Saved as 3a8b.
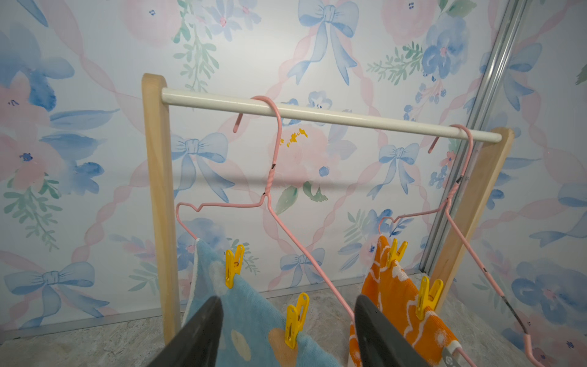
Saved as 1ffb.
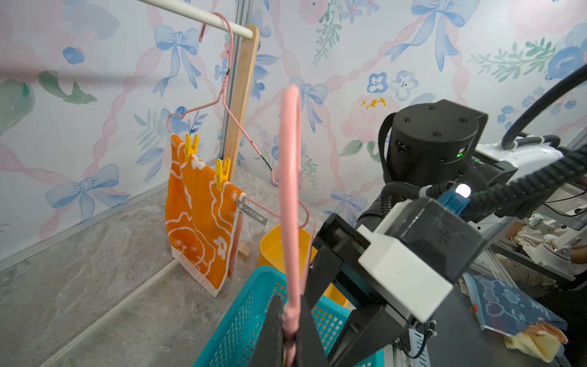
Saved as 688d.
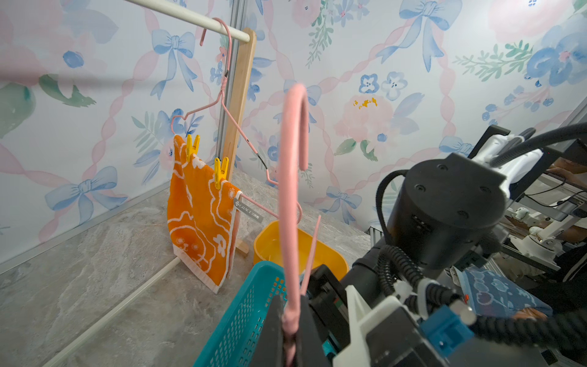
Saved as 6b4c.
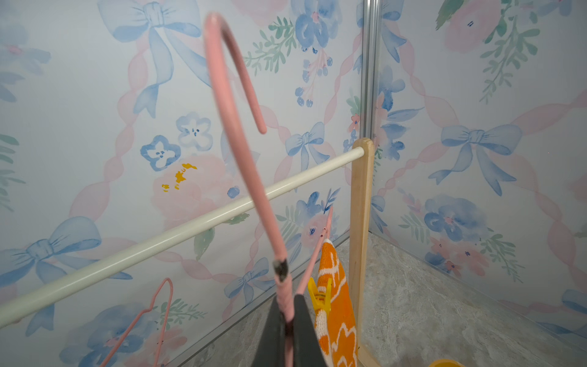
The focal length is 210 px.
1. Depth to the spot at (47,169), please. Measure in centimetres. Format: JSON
{"estimate_cm": 30.5}
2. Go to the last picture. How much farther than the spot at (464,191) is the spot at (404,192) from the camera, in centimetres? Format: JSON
{"estimate_cm": 13.9}
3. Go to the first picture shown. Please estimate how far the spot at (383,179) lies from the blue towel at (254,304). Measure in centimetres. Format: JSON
{"estimate_cm": 50.7}
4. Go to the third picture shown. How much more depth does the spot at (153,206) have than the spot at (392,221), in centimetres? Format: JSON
{"estimate_cm": 42.6}
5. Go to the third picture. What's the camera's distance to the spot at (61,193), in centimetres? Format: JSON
{"estimate_cm": 43.8}
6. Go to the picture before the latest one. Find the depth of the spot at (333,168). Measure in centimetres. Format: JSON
{"estimate_cm": 81.2}
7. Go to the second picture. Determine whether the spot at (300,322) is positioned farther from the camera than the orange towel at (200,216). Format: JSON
{"estimate": false}
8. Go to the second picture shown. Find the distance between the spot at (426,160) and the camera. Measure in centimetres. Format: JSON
{"estimate_cm": 15.1}
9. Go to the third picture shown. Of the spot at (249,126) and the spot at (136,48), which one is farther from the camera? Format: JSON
{"estimate": "spot at (249,126)"}
